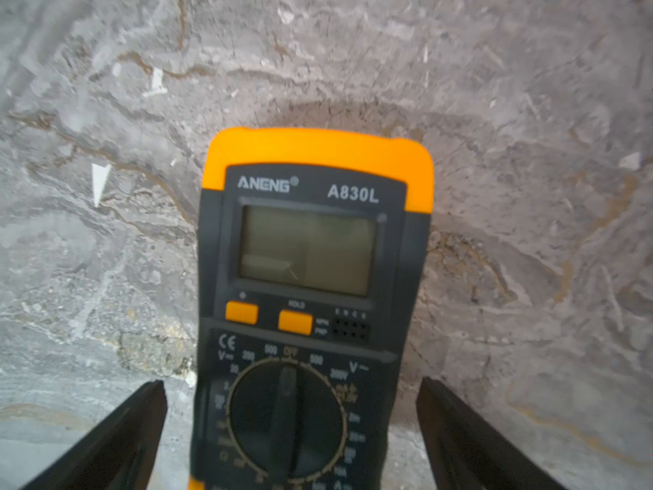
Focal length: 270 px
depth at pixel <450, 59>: 0.106 m.
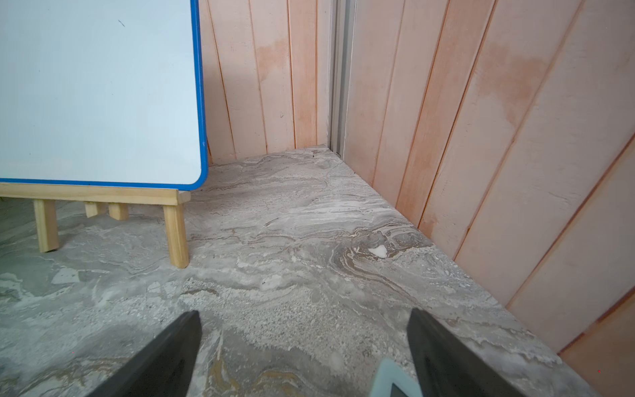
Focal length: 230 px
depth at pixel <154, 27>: 0.202 m.
